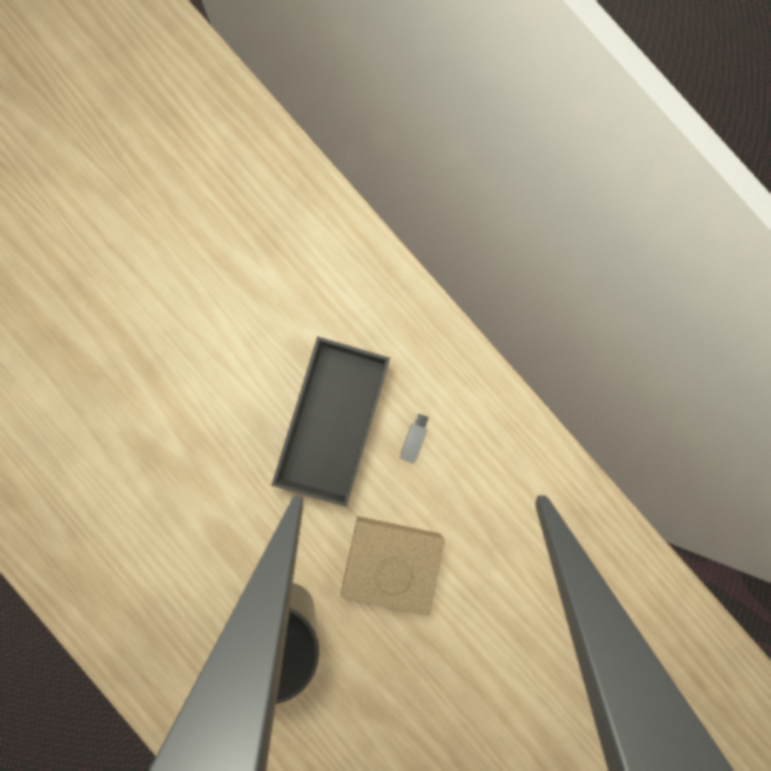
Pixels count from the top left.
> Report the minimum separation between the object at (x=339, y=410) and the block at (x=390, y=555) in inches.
0.7
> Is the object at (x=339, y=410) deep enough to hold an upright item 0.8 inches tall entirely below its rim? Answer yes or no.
Yes.
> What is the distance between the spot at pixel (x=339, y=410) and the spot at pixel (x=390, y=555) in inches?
5.8
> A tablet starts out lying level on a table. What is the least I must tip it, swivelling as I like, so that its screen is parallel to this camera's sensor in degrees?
5
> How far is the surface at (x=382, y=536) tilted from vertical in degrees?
90
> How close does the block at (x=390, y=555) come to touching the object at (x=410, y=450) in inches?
2.4
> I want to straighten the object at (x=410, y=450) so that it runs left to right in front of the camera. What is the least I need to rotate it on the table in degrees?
69
